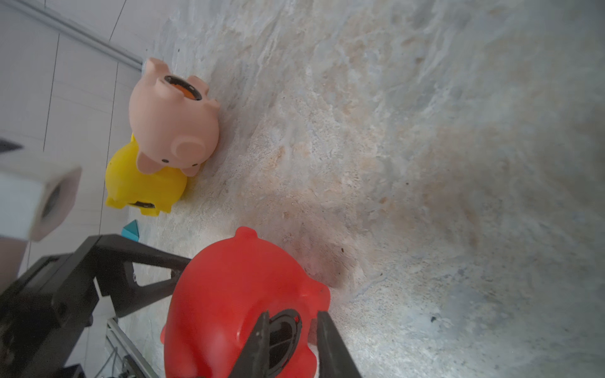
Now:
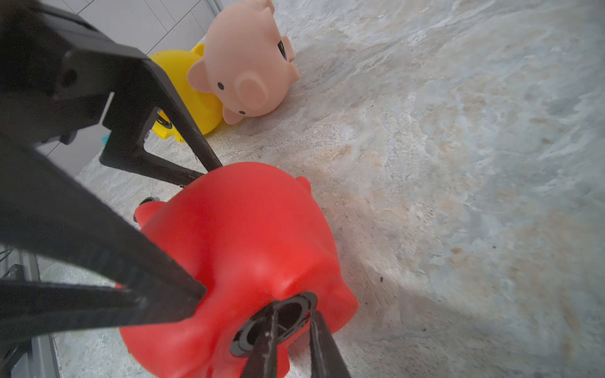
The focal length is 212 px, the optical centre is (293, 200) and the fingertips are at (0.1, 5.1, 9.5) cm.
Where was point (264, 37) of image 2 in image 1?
[171, 104]
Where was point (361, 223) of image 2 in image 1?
[314, 211]
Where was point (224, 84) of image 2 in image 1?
[166, 158]
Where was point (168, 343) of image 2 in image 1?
out of view
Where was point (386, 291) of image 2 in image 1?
[349, 258]
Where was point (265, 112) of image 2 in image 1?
[212, 151]
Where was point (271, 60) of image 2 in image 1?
[187, 116]
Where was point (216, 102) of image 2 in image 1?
[172, 169]
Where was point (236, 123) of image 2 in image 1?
[198, 171]
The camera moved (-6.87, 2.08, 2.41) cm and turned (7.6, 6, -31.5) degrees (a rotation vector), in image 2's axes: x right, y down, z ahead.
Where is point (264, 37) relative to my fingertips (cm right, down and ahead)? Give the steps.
In image 1: (171, 104)
Lens distortion: small, but non-square pixels can throw off triangulation
Estimated depth ≈ 22.1 cm
Right of the camera ≈ -2.9 cm
Down from the camera ≈ -15.8 cm
From the fingertips = (right, down, depth) − fingertips = (-2.9, -15.8, 22.1) − (0.1, 5.1, 9.5) = (-3.0, -20.9, 12.6) cm
Between the fingers? no
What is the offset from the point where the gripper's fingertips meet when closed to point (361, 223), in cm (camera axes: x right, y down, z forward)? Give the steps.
In image 1: (314, 211)
Lens distortion: small
With the camera's turn undone = (314, 211) rotated by (-7.6, -6, 31.5) degrees = (276, 242)
Parallax in x = 276 − 361 = -85 px
Pixels from centre = 276 − 293 = -17 px
Depth = (focal length × move right − pixels from centre × move ahead) ÷ parallax = (212 × (-6.87) − (-17) × 2.41) ÷ (-85) = (-1456.44 − (-40.97)) ÷ (-85) = -1415.47 ÷ (-85) = 16.7 cm
Right of the camera = (x − centre x) × depth ÷ focal length = (361 − 293) × 16.7 ÷ 212 = 5.4 cm
Down from the camera = (y − centre y) × depth ÷ focal length = (223 − 200) × 16.7 ÷ 212 = 1.8 cm
From the fingertips = (right, down, depth) − fingertips = (5.4, 1.8, 16.7) − (0.1, 5.1, 9.5) = (5.3, -3.3, 7.2) cm
Between the fingers? no
